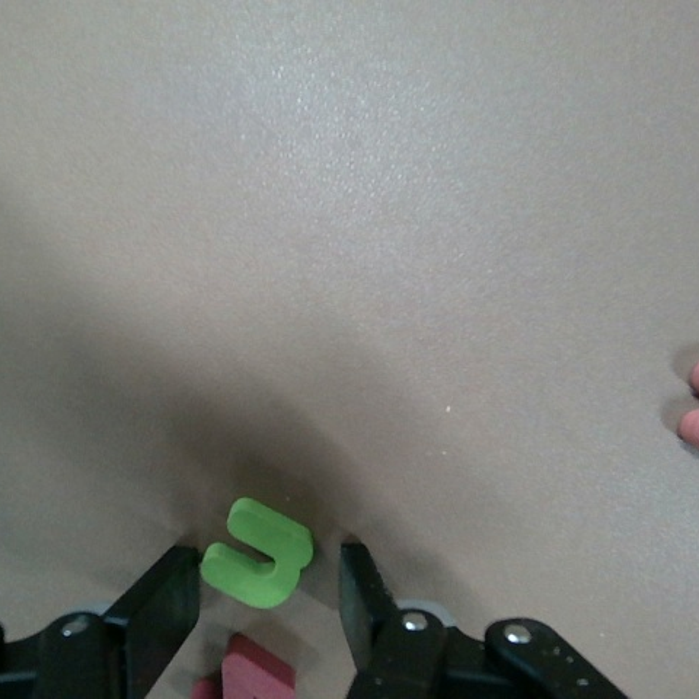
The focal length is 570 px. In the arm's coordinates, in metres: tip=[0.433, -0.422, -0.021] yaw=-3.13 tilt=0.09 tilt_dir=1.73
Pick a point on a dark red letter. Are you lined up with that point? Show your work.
Dark red letter: at (252, 672)
Going straight down, the gripper lands at: (264, 569)
Error right in the picture: about -0.003 m
Error up in the picture: about -0.022 m
Picture right, in the arm's axes = (cos(yaw), sin(yaw)) = (cos(-3.13), sin(-3.13)) = (-1.000, -0.012)
Picture up, in the arm's axes = (-sin(yaw), cos(yaw)) = (0.012, -1.000)
Move = error right * picture right + error up * picture up = -0.003 * (-1.000, -0.012) + (-0.022) * (0.012, -1.000) = (0.003, 0.022) m
New position = tip + move = (0.433, -0.422) + (0.003, 0.022) = (0.436, -0.400) m
Length of the move = sqrt(0.003^2 + 0.022^2) = 0.022 m
Lined up (within 0.02 m)? 0.022 >= 0.02, so no
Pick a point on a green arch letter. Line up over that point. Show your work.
Green arch letter: at (283, 562)
Going straight down, the gripper lands at: (264, 569)
Error right in the picture: about 0.006 m
Error up in the picture: about 0.012 m
Picture right, in the arm's axes = (cos(yaw), sin(yaw)) = (cos(-3.13), sin(-3.13)) = (-1.000, -0.012)
Picture up, in the arm's axes = (-sin(yaw), cos(yaw)) = (0.012, -1.000)
Move = error right * picture right + error up * picture up = 0.006 * (-1.000, -0.012) + 0.012 * (0.012, -1.000) = (-0.006, -0.012) m
New position = tip + move = (0.433, -0.422) + (-0.006, -0.012) = (0.427, -0.434) m
Length of the move = sqrt((-0.006)^2 + (-0.012)^2) = 0.013 m
Lined up before the move (within 0.02 m)? 0.013 < 0.02, so yes
